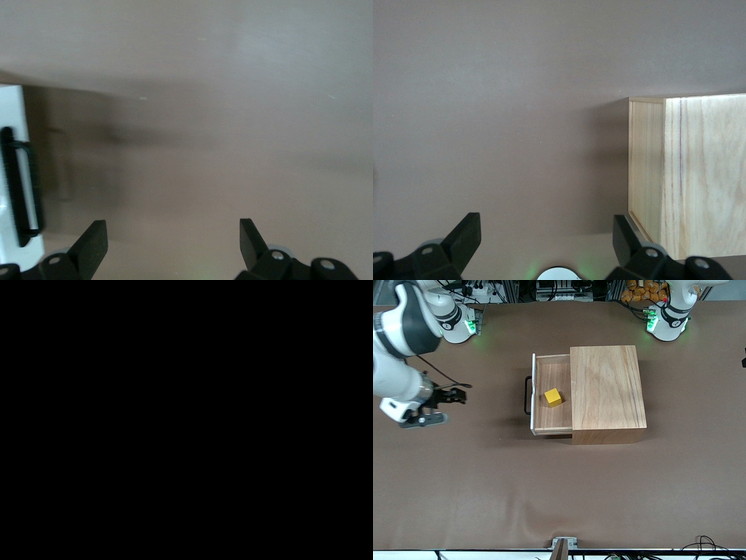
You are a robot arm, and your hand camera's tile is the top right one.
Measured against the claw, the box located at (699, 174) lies right.
